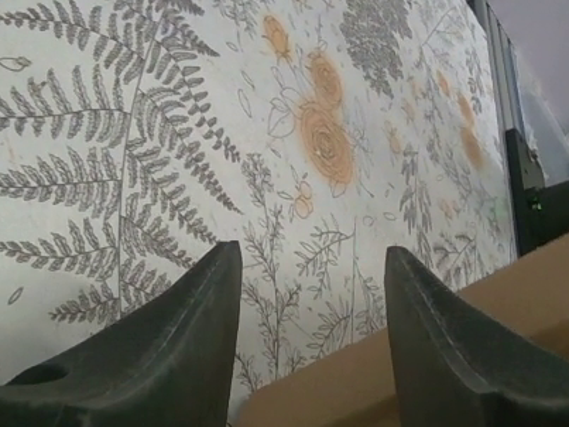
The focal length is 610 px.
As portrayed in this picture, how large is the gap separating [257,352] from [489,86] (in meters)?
0.461

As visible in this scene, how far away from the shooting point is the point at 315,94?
300 millimetres

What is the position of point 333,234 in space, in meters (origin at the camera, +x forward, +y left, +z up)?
(0.272, -0.023, -0.009)

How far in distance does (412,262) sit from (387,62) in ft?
0.939

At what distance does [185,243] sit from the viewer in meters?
0.200

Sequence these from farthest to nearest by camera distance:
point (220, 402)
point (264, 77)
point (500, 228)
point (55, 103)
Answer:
point (500, 228)
point (264, 77)
point (55, 103)
point (220, 402)

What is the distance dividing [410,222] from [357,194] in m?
0.053

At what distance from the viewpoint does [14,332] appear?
149 millimetres

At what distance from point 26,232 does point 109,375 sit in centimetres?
9.6

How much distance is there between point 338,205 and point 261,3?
0.103m

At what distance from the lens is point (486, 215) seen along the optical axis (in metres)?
0.449

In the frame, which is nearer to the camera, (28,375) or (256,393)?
(28,375)

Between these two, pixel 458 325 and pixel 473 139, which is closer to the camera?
pixel 458 325

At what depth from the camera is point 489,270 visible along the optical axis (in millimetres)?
414

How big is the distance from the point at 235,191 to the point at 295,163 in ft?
0.154

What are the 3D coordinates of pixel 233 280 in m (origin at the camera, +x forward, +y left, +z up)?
(0.131, 0.010, -0.014)

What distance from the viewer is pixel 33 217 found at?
0.161m

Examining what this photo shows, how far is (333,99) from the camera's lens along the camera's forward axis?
314 mm

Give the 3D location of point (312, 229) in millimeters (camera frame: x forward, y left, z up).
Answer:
(260, -13, -7)

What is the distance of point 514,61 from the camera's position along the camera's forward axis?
0.704 meters

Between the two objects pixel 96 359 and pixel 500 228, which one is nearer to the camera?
pixel 96 359

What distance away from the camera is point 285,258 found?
24.0 centimetres

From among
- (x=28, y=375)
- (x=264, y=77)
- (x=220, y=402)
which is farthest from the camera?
(x=264, y=77)
